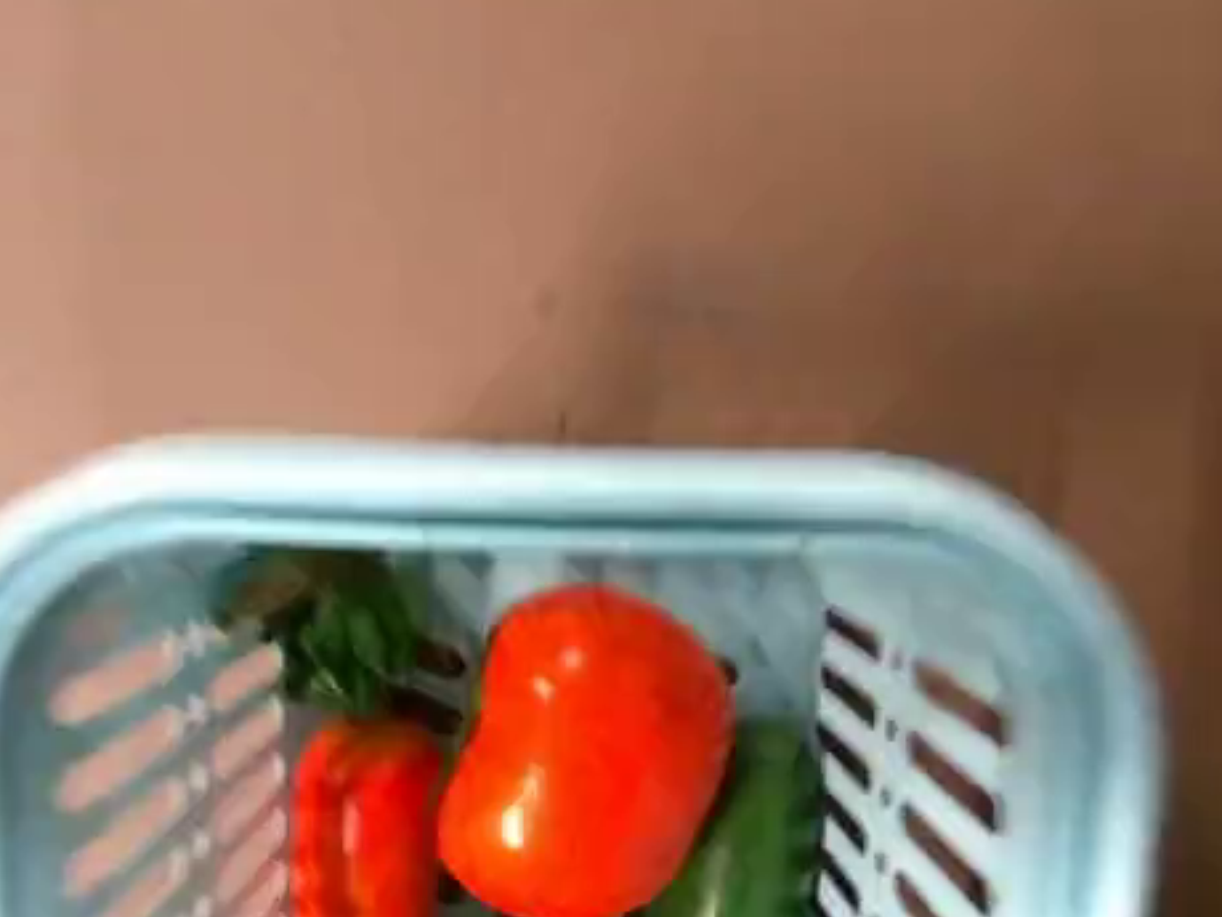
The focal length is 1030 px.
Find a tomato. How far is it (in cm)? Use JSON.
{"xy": [591, 769], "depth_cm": 23.4}
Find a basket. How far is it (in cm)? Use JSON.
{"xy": [94, 742], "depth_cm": 19.4}
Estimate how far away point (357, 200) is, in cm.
29.0
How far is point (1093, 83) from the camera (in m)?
0.289
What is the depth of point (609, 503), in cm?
15.4
